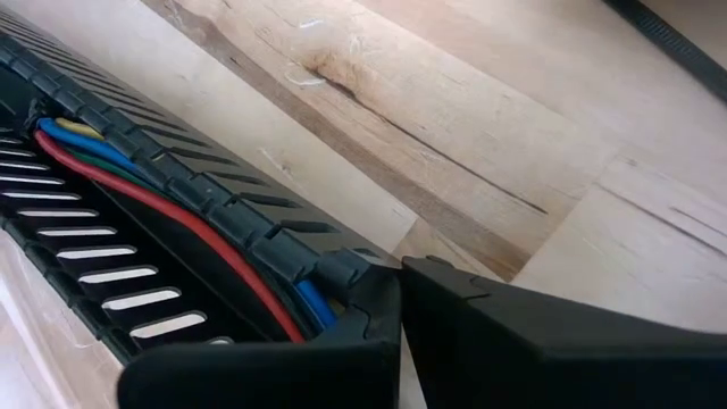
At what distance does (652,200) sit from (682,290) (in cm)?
1.7

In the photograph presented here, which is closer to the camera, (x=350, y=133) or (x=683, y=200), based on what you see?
(x=683, y=200)

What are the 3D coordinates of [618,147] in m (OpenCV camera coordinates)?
(0.049, -0.011, 0.070)

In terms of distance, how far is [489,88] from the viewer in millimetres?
78

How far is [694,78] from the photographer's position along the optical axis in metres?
0.07

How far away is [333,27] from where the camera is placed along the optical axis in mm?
89

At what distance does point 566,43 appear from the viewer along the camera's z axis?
0.239ft

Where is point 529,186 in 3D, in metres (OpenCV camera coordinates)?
(0.034, -0.004, 0.075)

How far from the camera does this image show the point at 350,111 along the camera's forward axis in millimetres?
88

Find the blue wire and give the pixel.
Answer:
[316, 306]

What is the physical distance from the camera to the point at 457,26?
80 mm

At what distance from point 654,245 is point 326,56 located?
0.263ft

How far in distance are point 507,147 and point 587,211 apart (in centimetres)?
2.0

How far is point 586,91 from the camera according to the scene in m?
0.07

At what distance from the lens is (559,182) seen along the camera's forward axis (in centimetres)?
7.3
